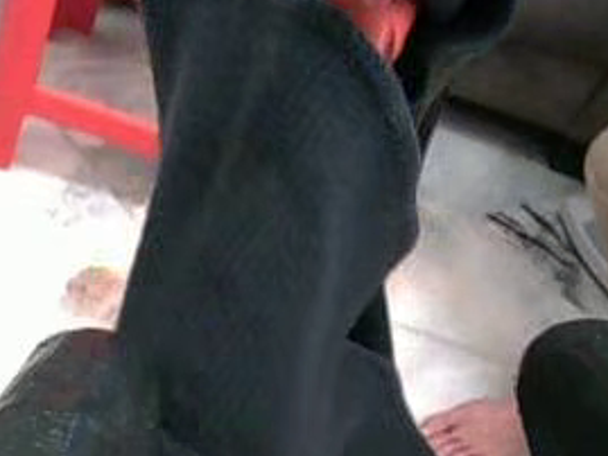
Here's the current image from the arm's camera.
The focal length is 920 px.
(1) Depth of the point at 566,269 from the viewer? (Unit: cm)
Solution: 145.0 cm
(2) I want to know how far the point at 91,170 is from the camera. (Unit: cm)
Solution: 124.6 cm
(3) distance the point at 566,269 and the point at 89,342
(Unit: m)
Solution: 1.431 m
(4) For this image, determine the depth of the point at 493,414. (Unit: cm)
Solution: 112.4 cm
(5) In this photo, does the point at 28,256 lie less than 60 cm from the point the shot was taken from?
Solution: nope
